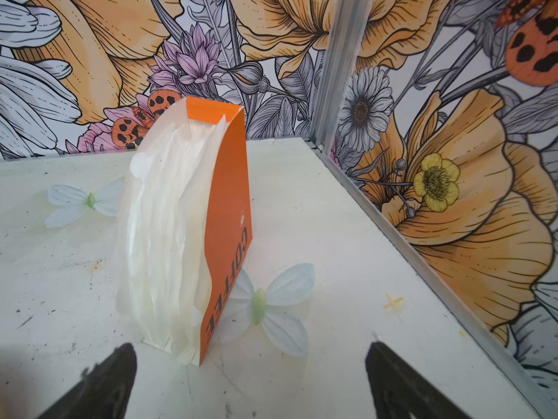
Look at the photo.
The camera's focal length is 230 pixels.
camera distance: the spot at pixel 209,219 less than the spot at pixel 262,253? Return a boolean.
true
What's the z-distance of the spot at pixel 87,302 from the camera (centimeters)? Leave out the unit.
17.9
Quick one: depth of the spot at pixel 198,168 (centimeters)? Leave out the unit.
13.9
